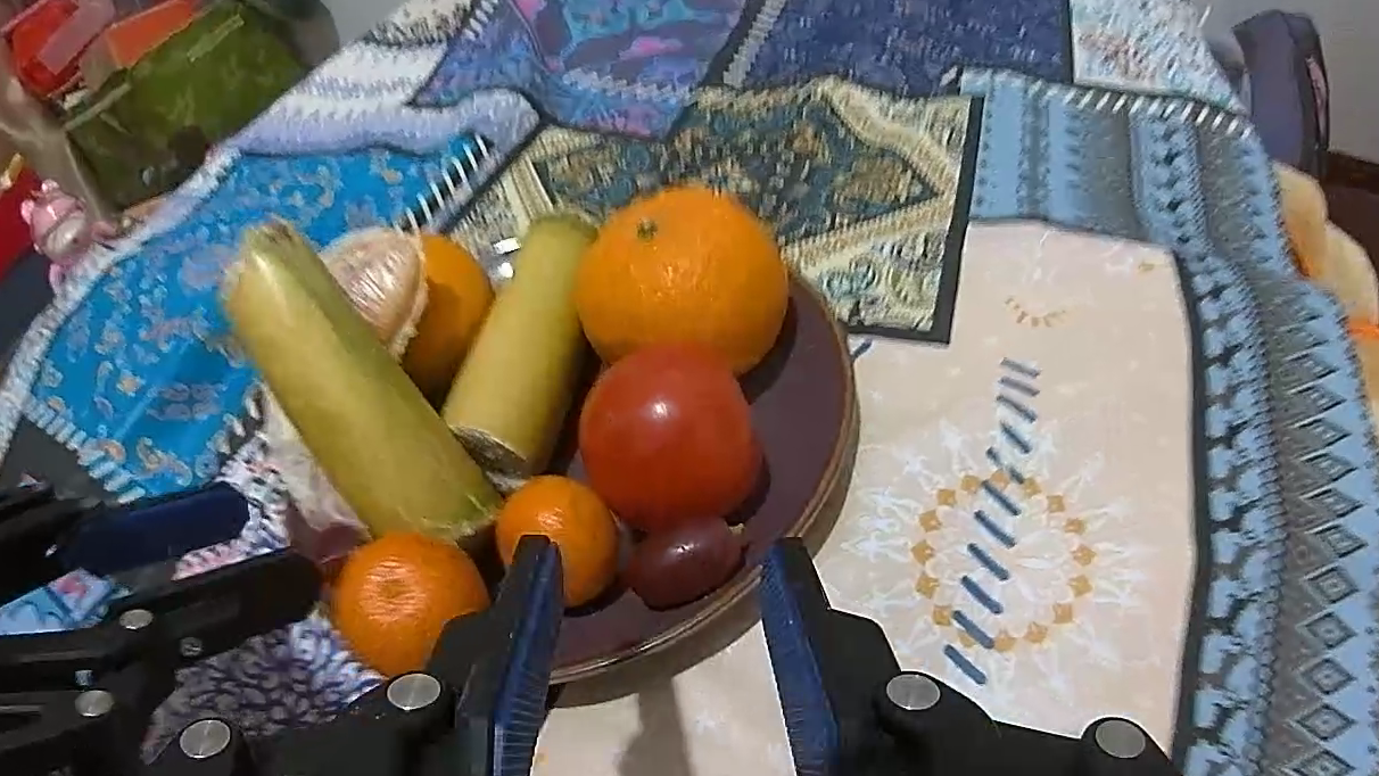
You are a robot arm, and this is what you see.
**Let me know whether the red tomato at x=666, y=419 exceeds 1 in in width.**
Yes

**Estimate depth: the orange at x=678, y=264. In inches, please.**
About 7.9 in

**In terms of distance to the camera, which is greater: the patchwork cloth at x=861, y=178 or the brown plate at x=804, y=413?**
The patchwork cloth

